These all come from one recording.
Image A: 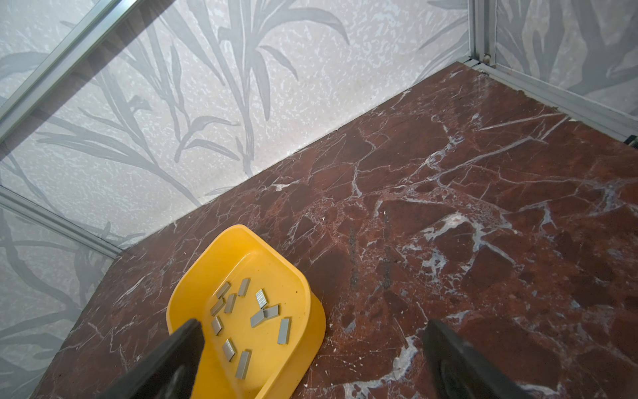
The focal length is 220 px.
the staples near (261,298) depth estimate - 33 centimetres
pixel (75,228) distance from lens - 72 centimetres
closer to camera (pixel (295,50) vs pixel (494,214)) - pixel (494,214)
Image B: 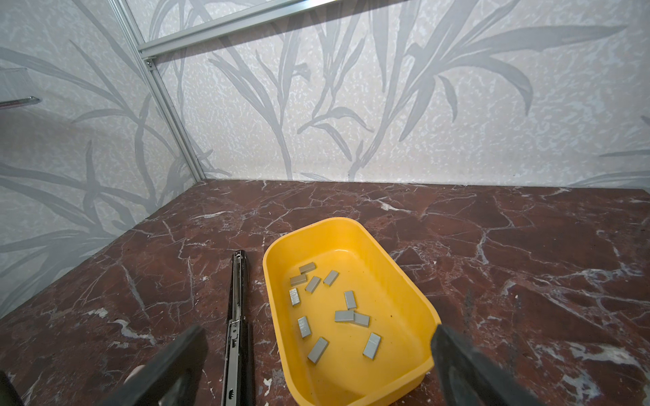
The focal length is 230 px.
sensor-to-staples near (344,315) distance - 31 centimetres
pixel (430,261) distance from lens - 37 centimetres
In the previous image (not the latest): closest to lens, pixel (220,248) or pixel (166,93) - pixel (220,248)
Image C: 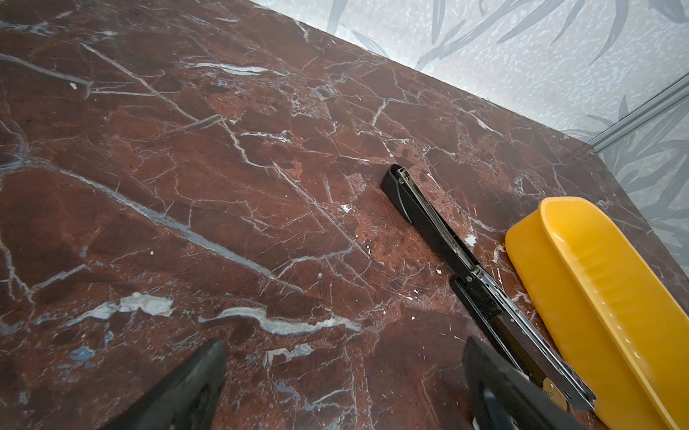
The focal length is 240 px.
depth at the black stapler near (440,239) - 26 centimetres
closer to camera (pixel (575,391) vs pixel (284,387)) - pixel (284,387)
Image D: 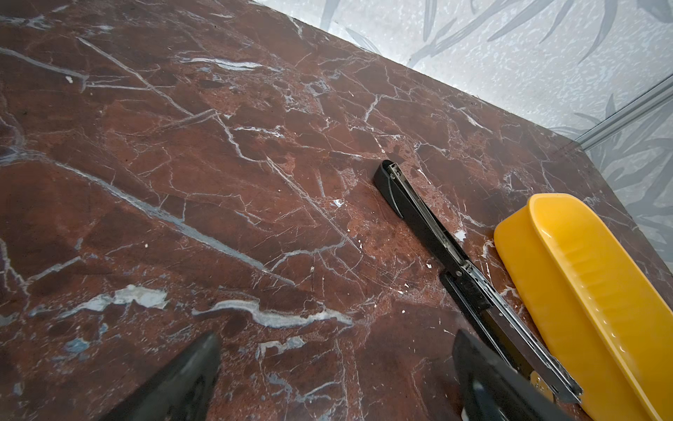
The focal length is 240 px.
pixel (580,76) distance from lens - 57 centimetres
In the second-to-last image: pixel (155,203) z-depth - 20 centimetres
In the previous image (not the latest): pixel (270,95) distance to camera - 31 centimetres
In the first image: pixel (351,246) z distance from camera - 32 centimetres
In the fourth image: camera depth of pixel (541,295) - 27 centimetres
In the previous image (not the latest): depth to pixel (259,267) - 21 centimetres
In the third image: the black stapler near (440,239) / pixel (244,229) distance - 20 centimetres
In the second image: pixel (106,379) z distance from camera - 31 centimetres
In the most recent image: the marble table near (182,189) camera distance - 21 centimetres
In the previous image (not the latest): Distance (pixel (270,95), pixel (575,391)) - 43 centimetres
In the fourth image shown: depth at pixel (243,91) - 30 centimetres
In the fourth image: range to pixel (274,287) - 20 centimetres
